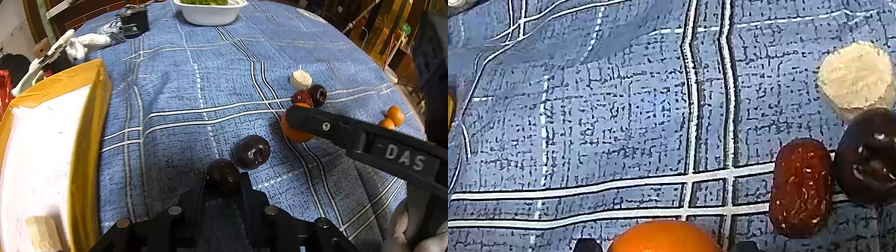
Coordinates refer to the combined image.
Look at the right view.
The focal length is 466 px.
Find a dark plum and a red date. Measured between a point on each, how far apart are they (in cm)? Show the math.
Dark plum: pixel (876, 154), depth ≈ 12.1 cm
Red date: pixel (799, 186), depth ≈ 13.1 cm
Offset in the image plane ≈ 2.2 cm
Depth offset = 13.1 - 12.1 = 1.0 cm
Straight-line distance = √(offset in the image plane² + depth offset²) = √(2.2² + 1.0²) = 2.4 cm
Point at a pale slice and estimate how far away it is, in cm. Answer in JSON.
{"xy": [856, 76], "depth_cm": 14.6}
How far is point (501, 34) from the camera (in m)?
0.315
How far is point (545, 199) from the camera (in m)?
0.196
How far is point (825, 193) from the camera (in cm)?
12.9
